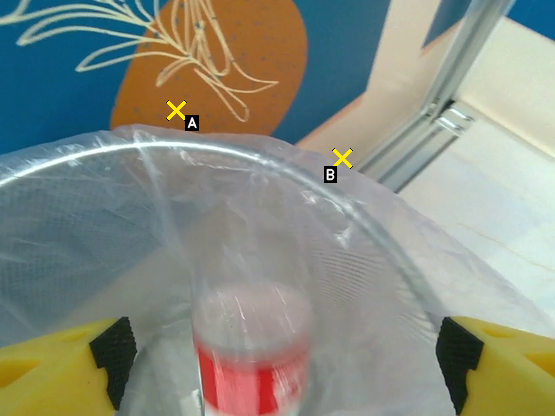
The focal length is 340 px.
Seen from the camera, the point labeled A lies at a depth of 0.21 meters.
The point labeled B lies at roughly 0.47 meters from the camera.
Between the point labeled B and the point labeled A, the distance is 0.31 meters.
